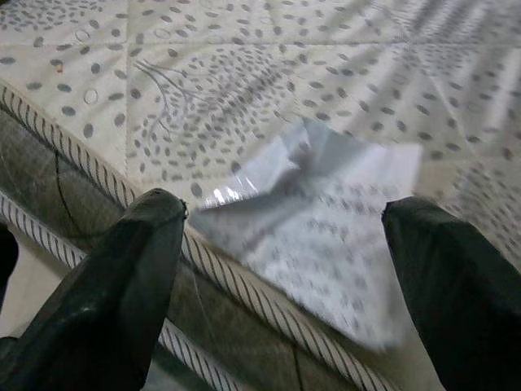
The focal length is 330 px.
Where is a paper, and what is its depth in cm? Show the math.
Pixel: (297, 213)
Edges: (286, 292), (388, 146)
Apparent span = √((388 − 286)² + (292 − 146)²) = 178 px
True span ≈ 7.4 cm
Distance from the camera = focal length × true span / apparent span = 330 × 7.4 / 178 = 13.7 cm
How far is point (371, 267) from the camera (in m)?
0.13
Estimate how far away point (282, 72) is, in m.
0.21
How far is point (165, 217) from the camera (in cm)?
8.2
